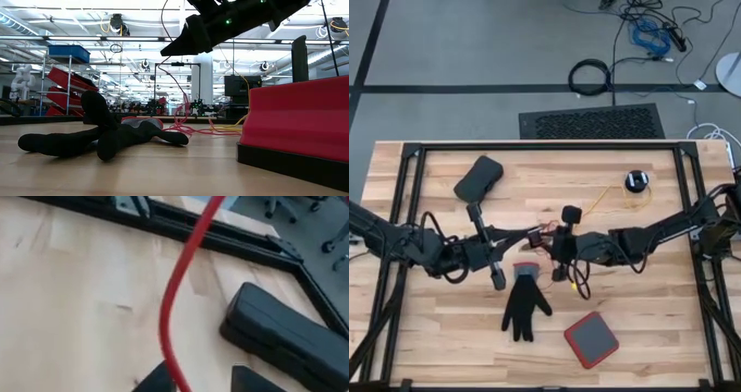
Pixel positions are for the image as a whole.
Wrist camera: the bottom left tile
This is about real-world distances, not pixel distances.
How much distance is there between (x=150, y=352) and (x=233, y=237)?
1.091 ft

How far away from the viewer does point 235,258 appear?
0.564 meters

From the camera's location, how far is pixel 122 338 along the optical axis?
330mm

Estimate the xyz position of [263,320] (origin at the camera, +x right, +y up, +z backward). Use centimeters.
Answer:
(9.8, -3.0, -38.4)

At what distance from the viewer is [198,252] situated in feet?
1.739

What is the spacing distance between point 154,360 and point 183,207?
368 mm

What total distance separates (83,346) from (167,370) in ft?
0.729

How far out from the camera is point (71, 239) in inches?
16.50

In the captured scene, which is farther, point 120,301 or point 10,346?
point 120,301

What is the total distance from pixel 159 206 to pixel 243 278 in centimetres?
17.0

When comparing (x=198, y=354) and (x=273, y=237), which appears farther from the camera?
(x=273, y=237)

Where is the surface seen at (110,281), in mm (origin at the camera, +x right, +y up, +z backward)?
(-71, 13, -389)

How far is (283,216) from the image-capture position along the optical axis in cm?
358.9

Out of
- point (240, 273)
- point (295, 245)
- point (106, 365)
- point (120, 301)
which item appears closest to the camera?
point (106, 365)

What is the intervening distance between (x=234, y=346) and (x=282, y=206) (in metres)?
3.609

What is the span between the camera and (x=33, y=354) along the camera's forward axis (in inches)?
10.88

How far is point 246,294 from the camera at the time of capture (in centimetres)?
41.3

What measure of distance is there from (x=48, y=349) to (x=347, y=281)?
3100 millimetres

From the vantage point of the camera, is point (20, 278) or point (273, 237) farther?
point (273, 237)

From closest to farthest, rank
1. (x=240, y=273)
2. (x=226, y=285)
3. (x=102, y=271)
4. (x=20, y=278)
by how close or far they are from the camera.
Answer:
(x=20, y=278) < (x=102, y=271) < (x=226, y=285) < (x=240, y=273)

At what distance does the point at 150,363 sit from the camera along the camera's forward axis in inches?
12.60

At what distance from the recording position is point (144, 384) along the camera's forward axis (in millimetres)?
87

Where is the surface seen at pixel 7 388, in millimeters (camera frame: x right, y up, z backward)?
(-121, -68, -246)
